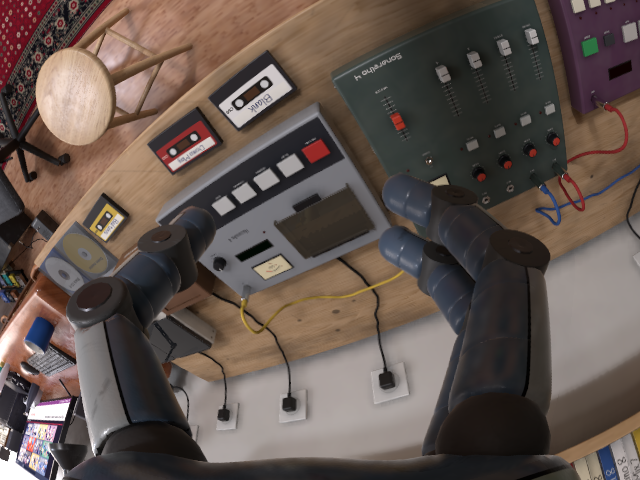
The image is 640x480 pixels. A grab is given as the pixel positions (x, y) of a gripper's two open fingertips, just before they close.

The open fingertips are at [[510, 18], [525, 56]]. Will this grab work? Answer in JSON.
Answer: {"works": false, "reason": "misses"}

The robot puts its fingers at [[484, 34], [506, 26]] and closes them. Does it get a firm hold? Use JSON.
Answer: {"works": false, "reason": "misses"}

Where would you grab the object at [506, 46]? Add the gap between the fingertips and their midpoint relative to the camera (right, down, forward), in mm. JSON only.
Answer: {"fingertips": [[490, 51], [511, 41]], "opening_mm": 33, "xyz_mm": [215, -230, 297]}

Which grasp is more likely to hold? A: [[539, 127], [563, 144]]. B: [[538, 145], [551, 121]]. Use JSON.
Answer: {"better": "A", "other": "slips"}

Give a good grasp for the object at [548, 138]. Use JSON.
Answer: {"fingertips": [[545, 149], [558, 125]]}

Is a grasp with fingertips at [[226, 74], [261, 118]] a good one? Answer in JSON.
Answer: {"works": true}

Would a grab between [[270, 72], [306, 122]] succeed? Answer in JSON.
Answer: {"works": false, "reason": "finger_hits_object"}

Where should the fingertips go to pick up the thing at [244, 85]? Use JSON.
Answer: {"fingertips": [[235, 65], [269, 114]]}

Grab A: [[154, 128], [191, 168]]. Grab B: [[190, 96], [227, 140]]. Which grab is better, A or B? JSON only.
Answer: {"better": "A", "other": "off_balance"}

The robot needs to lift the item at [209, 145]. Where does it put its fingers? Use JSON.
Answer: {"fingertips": [[169, 118], [201, 161]]}

